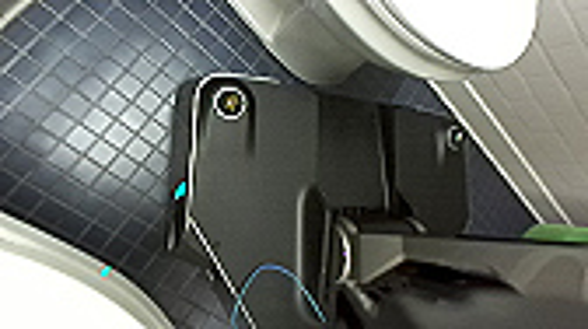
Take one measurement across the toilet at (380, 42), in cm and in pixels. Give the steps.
Actual span ≈ 59.2 cm
Edges: (264, 42), (526, 42)
Span in pixels = 526 − 264 = 262 px
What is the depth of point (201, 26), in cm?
79.5
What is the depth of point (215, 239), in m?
0.501
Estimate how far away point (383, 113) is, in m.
0.716
